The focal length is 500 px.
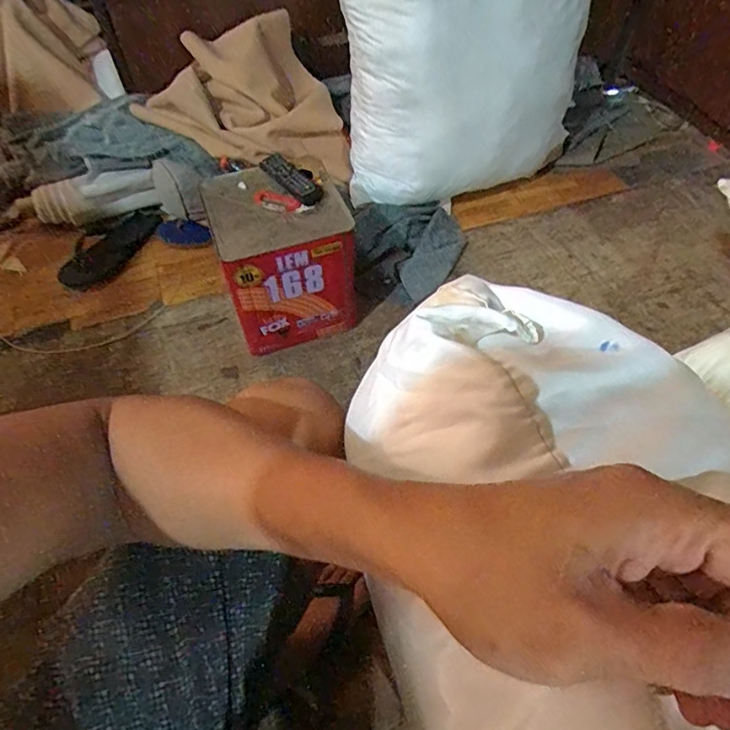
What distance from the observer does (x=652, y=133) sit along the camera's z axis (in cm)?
143.6

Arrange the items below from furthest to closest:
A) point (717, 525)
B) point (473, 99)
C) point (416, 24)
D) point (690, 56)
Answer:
point (690, 56), point (473, 99), point (416, 24), point (717, 525)

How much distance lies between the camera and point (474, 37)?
934 mm

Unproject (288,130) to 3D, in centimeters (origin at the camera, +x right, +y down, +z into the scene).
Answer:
(-17.4, -53.7, 114.9)

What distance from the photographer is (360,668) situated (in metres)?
0.671

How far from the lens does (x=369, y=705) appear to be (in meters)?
0.657

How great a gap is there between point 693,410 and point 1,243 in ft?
4.390

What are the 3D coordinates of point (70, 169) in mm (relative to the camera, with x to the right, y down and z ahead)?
(-669, -445, 1142)

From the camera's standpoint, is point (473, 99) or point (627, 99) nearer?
point (473, 99)

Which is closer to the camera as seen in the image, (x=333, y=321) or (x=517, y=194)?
(x=333, y=321)

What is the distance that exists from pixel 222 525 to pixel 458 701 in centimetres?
14.9

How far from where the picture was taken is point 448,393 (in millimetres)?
270

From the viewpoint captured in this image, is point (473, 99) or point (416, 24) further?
point (473, 99)

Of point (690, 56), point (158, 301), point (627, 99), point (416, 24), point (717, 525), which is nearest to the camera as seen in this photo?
point (717, 525)

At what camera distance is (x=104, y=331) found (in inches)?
40.79

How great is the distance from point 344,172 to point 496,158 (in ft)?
1.304

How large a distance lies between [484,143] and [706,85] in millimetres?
816

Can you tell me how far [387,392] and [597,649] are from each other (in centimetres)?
18.5

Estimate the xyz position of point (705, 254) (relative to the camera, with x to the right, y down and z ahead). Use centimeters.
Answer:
(76.2, -24.8, 112.6)

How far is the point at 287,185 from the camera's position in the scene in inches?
35.93

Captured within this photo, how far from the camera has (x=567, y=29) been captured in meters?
1.067

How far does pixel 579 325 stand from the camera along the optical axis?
321mm

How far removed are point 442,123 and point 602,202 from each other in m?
0.503
